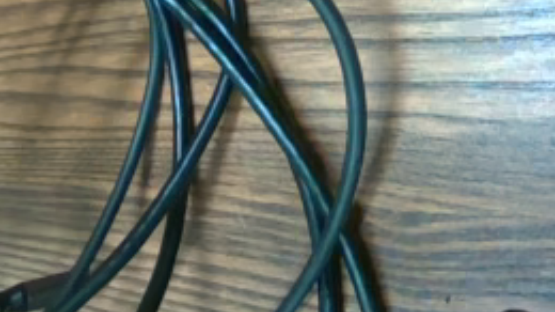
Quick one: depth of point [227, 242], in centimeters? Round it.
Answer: Roughly 19 centimeters from the viewpoint.
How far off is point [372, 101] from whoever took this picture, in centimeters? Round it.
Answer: It's about 17 centimeters away.
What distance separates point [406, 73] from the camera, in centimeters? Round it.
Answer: Approximately 16 centimeters.
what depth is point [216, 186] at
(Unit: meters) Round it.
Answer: 0.19 meters from the camera.
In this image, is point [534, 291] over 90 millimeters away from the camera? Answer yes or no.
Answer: Yes
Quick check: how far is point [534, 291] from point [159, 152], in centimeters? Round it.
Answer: roughly 10 centimeters
